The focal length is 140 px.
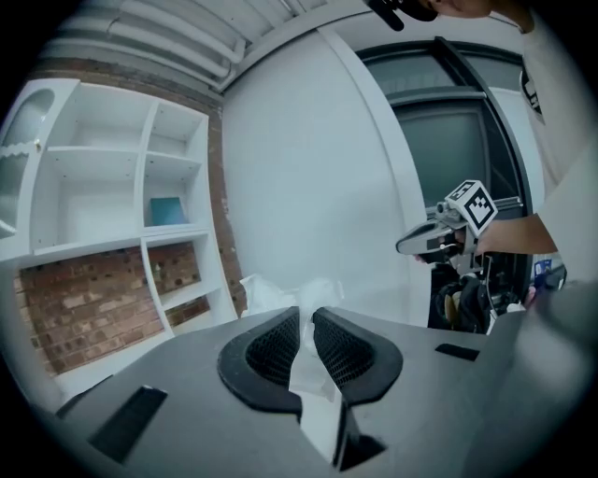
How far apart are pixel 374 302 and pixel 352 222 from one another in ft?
1.348

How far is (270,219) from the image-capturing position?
2.718 feet

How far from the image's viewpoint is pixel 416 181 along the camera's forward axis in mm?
464

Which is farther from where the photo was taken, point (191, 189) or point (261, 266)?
point (261, 266)

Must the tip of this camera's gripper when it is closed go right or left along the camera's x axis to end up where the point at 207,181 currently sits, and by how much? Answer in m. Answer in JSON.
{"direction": "left", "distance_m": 0.454}

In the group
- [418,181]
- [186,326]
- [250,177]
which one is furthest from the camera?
[250,177]

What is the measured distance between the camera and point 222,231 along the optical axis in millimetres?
936

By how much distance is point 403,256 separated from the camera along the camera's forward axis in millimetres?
539

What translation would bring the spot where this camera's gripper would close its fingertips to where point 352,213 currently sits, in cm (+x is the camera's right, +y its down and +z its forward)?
(22.2, -16.8, 50.6)

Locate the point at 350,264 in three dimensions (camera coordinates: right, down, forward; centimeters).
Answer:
(23.3, 12.6, 64.9)

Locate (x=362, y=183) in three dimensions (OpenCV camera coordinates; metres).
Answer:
(0.266, -0.245, 0.578)

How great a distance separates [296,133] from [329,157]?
254mm

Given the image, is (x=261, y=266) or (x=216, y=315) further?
(x=261, y=266)

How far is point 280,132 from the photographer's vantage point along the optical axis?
0.722 m

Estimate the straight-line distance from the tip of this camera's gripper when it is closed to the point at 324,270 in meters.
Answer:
0.624

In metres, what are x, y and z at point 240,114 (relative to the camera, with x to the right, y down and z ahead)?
(-0.487, -0.987, 0.855)

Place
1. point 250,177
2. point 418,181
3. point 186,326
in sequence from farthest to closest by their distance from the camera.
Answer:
point 250,177 > point 186,326 > point 418,181

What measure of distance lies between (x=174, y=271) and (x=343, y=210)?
0.947 metres

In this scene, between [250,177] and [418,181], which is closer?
[418,181]

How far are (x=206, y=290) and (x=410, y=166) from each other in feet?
3.301

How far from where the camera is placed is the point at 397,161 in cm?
48.4

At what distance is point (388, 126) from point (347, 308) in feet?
2.970

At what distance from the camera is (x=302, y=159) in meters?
0.688

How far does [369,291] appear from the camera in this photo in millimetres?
624

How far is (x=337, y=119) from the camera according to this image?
1.878ft

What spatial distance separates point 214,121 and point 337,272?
4.972 ft

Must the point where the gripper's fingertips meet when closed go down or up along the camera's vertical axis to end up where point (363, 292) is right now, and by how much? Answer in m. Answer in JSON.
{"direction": "down", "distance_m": 0.214}
